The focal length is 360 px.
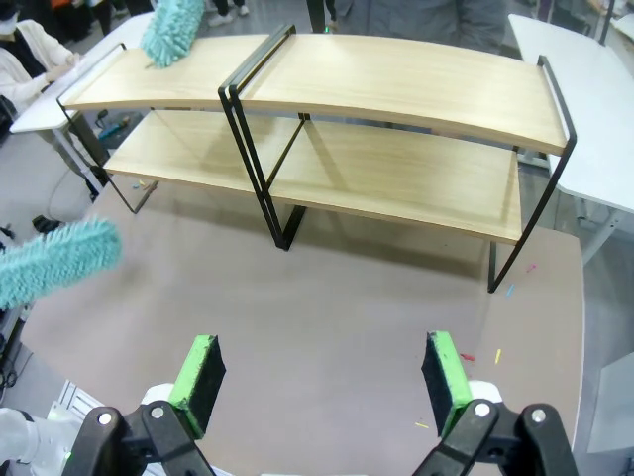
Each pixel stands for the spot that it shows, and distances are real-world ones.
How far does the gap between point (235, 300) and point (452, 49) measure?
55.7cm

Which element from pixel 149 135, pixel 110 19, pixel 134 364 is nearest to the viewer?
pixel 134 364

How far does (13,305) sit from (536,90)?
86.9 cm

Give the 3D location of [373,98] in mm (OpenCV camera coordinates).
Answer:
(64, -164, 378)

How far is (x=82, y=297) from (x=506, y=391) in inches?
34.46

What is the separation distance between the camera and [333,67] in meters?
0.42

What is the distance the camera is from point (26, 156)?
8.490 feet

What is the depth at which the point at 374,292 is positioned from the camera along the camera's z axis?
62.3 cm

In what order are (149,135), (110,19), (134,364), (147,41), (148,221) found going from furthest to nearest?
(110,19) > (148,221) > (149,135) > (134,364) > (147,41)

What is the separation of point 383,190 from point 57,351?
0.75m

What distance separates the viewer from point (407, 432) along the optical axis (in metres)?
0.49

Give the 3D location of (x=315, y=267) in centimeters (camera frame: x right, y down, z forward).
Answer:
(-0.3, 4.2, 66.6)

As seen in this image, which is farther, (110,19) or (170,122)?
(110,19)

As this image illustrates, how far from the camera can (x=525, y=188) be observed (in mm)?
1575

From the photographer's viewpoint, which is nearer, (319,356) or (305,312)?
(319,356)

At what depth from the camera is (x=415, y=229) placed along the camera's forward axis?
2.238ft

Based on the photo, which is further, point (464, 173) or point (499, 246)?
point (499, 246)

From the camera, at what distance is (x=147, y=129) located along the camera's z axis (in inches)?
28.53

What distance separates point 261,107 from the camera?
410mm

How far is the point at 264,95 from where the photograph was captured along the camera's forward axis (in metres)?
0.41

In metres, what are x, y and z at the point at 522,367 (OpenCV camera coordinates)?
(0.344, 0.205, 0.509)

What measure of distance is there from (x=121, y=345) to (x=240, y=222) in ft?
1.17

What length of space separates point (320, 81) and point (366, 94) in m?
0.06
